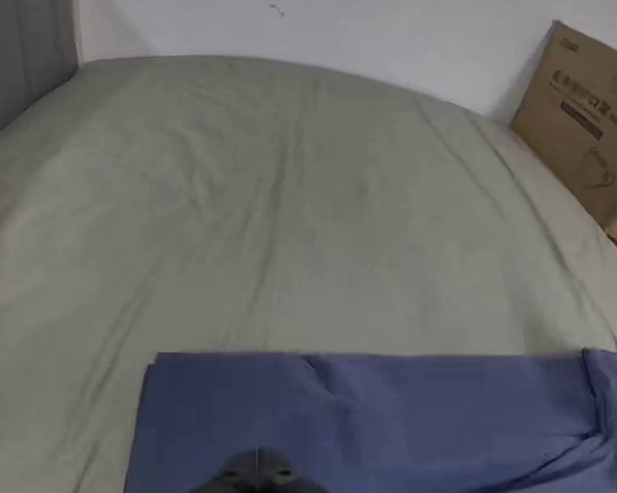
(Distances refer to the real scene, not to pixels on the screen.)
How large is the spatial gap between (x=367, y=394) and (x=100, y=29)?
1.17m

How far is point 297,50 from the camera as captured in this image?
0.97 m

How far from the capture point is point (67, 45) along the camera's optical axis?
2.273ft

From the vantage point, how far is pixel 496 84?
1.08 meters

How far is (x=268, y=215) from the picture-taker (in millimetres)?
392

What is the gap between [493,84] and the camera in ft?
3.54

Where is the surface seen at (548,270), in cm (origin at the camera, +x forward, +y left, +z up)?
(47.8, -39.4, -1.9)

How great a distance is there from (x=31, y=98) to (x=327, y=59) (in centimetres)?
83.0

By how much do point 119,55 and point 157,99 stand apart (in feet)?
1.59

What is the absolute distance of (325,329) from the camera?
0.29m

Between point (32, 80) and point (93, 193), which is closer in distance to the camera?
point (93, 193)

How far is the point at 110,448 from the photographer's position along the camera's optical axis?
6.92 inches

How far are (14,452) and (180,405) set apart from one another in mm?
136

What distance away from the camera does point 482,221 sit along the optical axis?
51.5cm

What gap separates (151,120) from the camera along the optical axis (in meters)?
0.53

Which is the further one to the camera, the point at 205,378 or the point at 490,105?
the point at 490,105

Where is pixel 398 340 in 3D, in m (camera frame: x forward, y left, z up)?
(0.305, -0.086, -0.084)

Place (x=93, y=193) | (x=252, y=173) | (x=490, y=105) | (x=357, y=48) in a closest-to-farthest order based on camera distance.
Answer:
(x=93, y=193) < (x=252, y=173) < (x=357, y=48) < (x=490, y=105)

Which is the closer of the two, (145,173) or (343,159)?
(145,173)

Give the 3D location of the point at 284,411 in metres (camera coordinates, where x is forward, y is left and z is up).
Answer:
(0.225, 0.015, -0.118)

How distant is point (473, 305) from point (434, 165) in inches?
13.24

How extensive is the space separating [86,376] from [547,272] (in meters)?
0.62

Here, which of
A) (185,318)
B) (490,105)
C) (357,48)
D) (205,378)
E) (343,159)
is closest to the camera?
(205,378)
